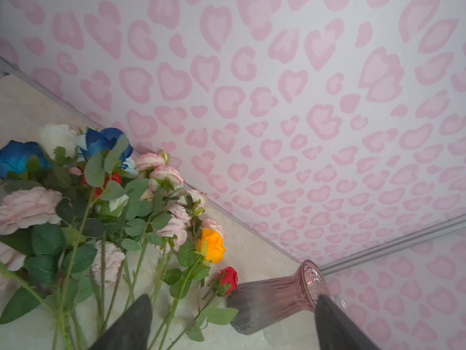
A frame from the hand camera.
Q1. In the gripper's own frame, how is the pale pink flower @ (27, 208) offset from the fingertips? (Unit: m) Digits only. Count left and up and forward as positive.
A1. [+0.24, -0.05, +0.16]

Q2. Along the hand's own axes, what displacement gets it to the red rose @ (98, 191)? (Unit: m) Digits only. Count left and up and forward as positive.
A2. [+0.18, -0.05, +0.20]

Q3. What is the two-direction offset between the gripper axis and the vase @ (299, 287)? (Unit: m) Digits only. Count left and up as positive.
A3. [-0.13, -0.25]

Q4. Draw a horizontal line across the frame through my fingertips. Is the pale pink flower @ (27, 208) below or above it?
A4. above

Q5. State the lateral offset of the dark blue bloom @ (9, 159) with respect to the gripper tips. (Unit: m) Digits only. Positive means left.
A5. +0.30

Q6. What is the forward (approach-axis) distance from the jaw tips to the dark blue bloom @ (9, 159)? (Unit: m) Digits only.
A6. 0.22

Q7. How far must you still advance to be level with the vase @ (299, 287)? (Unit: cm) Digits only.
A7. 21

